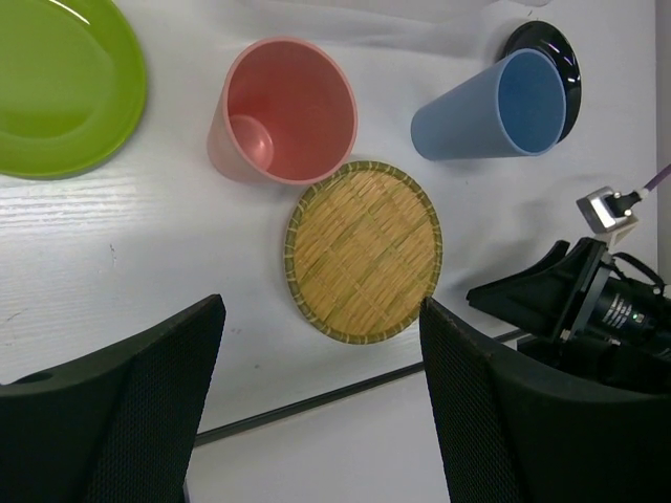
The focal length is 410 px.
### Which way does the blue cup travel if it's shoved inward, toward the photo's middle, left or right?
left

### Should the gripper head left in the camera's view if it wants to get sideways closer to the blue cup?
no

